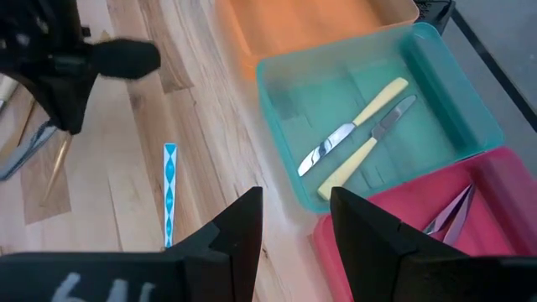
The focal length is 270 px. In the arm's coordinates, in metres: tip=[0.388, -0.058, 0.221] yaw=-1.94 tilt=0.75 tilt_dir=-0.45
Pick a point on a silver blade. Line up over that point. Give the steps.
Silver blade: pixel (396, 113)
Spot straight below the gripper: (265, 241)
Gap right in the image ≈ 0.184 m
Gap up in the image ≈ 0.175 m
Image right, in the arm's axes = (cos(yaw), sin(yaw)) = (cos(-1.94), sin(-1.94)) = (-0.361, -0.933)
Image up, in the arm's axes = (-sin(yaw), cos(yaw)) = (0.933, -0.361)
Move = gap right × image right + gap up × image up = 0.184 × (-0.361, -0.933) + 0.175 × (0.933, -0.361) = (0.097, -0.235) m
New position = tip + move = (0.388, -0.058) + (0.097, -0.235) = (0.485, -0.293) m
Distance to move = √(0.097² + (-0.235)²) = 0.254 m
Lined up to begin with (within 0.02 m)? 0.254 ≥ 0.02, so no
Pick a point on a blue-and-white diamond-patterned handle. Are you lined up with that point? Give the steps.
Blue-and-white diamond-patterned handle: pixel (170, 147)
Spot straight below the gripper: (265, 241)
Gap right in the image ≈ -0.120 m
Gap up in the image ≈ 0.109 m
Image right, in the arm's axes = (cos(yaw), sin(yaw)) = (cos(-1.94), sin(-1.94)) = (-0.361, -0.933)
Image up, in the arm's axes = (-sin(yaw), cos(yaw)) = (0.933, -0.361)
Move = gap right × image right + gap up × image up = -0.120 × (-0.361, -0.933) + 0.109 × (0.933, -0.361) = (0.145, 0.073) m
New position = tip + move = (0.388, -0.058) + (0.145, 0.073) = (0.533, 0.015) m
Distance to move = √(0.145² + 0.073²) = 0.162 m
Lined up (within 0.02 m)? 0.162 ≥ 0.02, so no
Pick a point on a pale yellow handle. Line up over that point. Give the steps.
Pale yellow handle: pixel (336, 179)
Spot straight below the gripper: (265, 241)
Gap right in the image ≈ 0.087 m
Gap up in the image ≈ 0.073 m
Image right, in the arm's axes = (cos(yaw), sin(yaw)) = (cos(-1.94), sin(-1.94)) = (-0.361, -0.933)
Image up, in the arm's axes = (-sin(yaw), cos(yaw)) = (0.933, -0.361)
Move = gap right × image right + gap up × image up = 0.087 × (-0.361, -0.933) + 0.073 × (0.933, -0.361) = (0.037, -0.108) m
New position = tip + move = (0.388, -0.058) + (0.037, -0.108) = (0.425, -0.166) m
Distance to move = √(0.037² + (-0.108)²) = 0.114 m
Lined up to begin with (within 0.02 m)? 0.114 ≥ 0.02, so no
